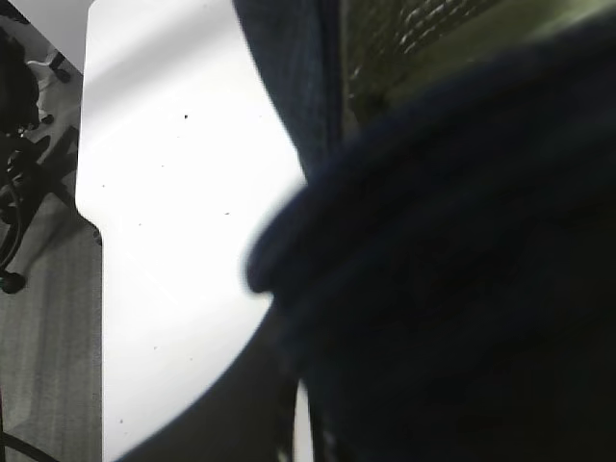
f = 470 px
[request] Can you tell how far the point at (51, 111) is from the camera?
(A) 458cm (B) 272cm
[reply] (B)
[request] Is it the point at (212, 315) or the point at (221, 190) that's closer to the camera?
(A) the point at (221, 190) (B) the point at (212, 315)
[reply] (B)
[request] What's the depth to the point at (57, 403)?
(A) 80cm (B) 239cm (C) 46cm (D) 138cm
[reply] (D)
[request] Say the depth of the point at (158, 96).
(A) 27cm (B) 39cm
[reply] (B)
